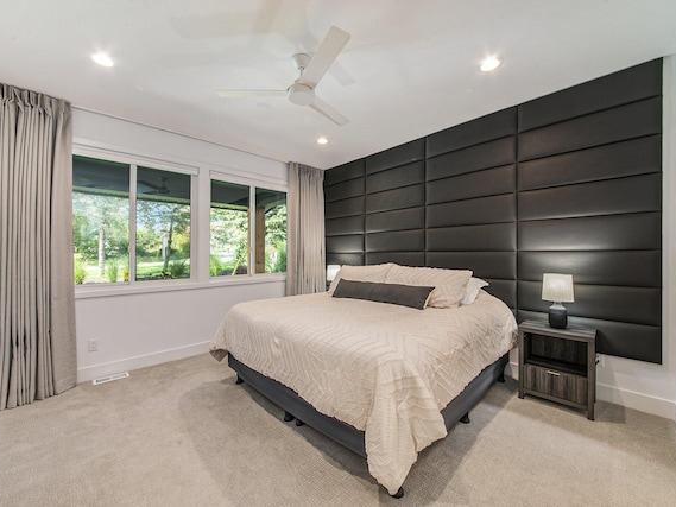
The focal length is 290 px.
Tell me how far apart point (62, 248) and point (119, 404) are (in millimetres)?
1471

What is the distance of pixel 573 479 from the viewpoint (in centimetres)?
155

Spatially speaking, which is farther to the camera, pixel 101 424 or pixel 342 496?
pixel 101 424

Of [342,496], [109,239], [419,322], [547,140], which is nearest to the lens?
[342,496]

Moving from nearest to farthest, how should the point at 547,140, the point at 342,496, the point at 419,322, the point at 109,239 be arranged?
the point at 342,496 < the point at 419,322 < the point at 547,140 < the point at 109,239

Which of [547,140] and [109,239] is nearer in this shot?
[547,140]

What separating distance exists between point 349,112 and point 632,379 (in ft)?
10.7

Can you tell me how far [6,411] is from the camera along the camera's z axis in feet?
7.55

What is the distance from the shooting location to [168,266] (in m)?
3.54

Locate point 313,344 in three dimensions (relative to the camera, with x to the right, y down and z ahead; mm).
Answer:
(-149, 550, 1774)

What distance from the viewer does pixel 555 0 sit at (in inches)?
63.4

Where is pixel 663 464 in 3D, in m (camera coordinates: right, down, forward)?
(1.84, 1.20, 1.64)

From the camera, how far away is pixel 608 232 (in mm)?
2289

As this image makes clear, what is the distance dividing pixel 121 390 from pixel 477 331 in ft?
9.99

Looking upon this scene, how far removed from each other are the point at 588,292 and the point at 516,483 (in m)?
1.66

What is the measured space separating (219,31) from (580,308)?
11.0 feet

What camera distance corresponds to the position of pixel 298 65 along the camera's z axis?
82.7 inches

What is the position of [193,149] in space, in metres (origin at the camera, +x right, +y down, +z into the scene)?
(-1.74, -1.26, 3.56)

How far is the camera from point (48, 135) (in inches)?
103

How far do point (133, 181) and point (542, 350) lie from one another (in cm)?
444

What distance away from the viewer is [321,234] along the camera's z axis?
4.82 meters

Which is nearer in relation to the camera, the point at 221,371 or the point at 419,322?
the point at 419,322

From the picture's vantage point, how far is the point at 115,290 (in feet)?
9.99
